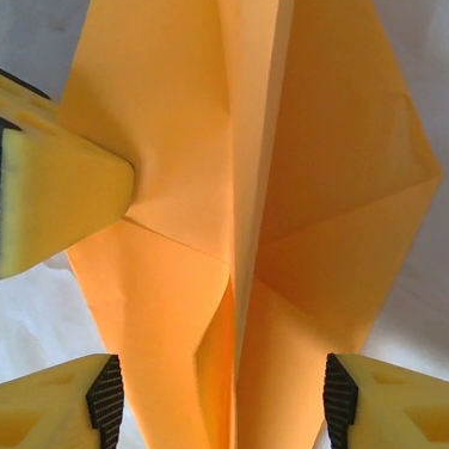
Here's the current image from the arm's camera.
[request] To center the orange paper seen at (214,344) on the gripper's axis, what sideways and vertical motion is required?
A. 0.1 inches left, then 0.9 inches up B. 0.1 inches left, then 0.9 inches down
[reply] B
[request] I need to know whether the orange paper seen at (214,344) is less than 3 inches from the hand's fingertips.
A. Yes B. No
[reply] A
